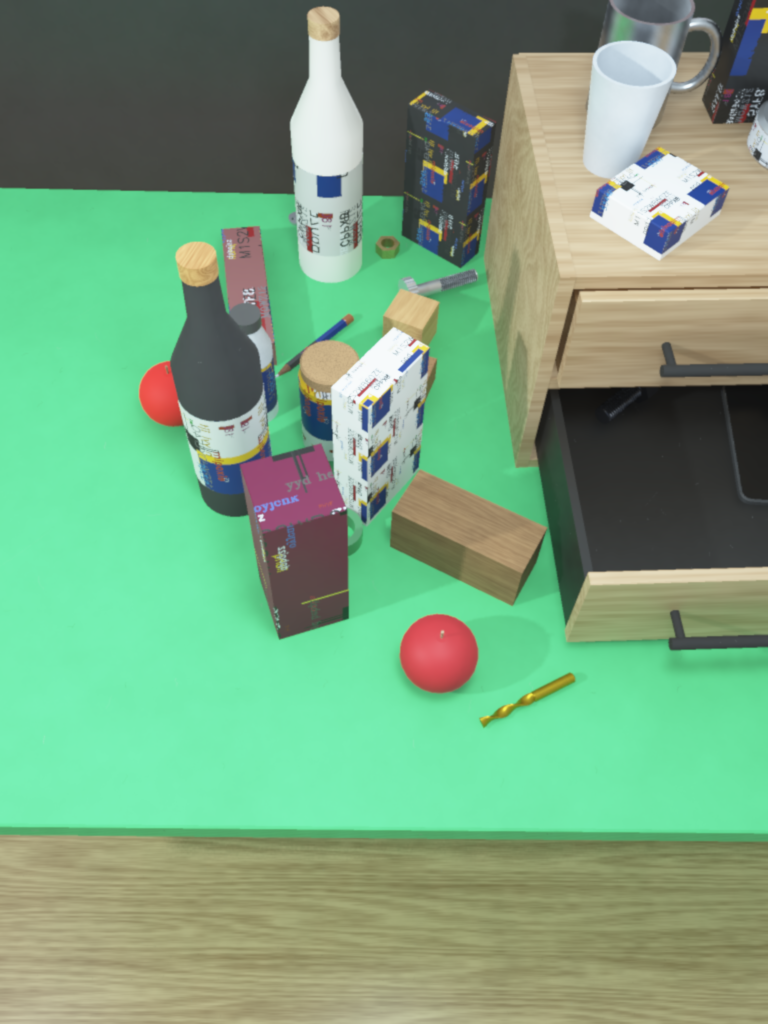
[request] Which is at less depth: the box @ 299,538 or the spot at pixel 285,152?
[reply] The box @ 299,538.
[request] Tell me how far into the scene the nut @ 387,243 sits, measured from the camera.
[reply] 115.9 centimetres.
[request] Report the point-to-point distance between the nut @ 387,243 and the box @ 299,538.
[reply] 55.2 centimetres.
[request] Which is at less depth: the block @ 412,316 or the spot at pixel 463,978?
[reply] The block @ 412,316.
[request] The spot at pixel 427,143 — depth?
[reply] 104.5 centimetres.
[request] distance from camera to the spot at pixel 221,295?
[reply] 74.1 centimetres.
